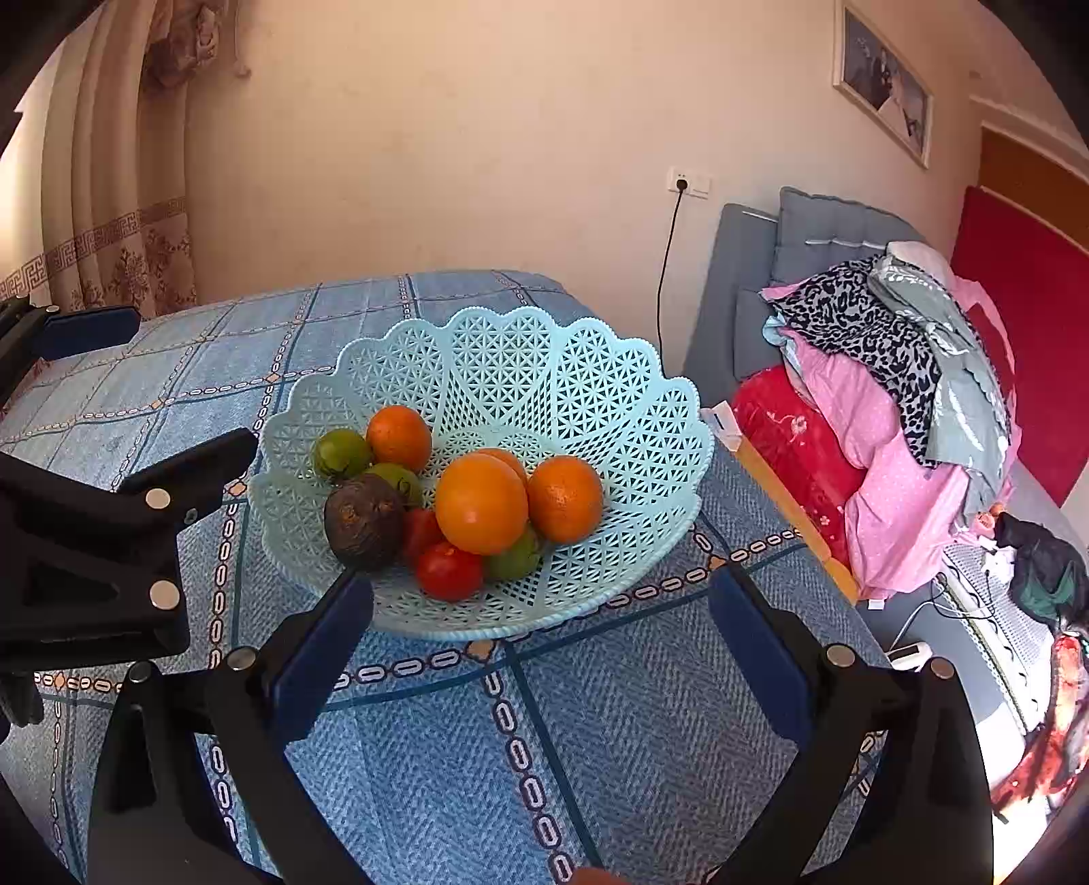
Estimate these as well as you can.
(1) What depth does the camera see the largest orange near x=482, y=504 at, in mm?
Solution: I'd estimate 145 millimeters.
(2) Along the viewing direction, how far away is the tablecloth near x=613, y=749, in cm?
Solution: Around 12 centimeters.
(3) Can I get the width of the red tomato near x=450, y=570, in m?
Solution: It measures about 0.03 meters.
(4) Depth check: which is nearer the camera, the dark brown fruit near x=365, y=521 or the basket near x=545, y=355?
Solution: The dark brown fruit is closer to the camera.
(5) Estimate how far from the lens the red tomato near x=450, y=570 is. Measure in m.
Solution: 0.15 meters or so.
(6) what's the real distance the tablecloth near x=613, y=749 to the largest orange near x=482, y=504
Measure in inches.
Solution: roughly 4 inches
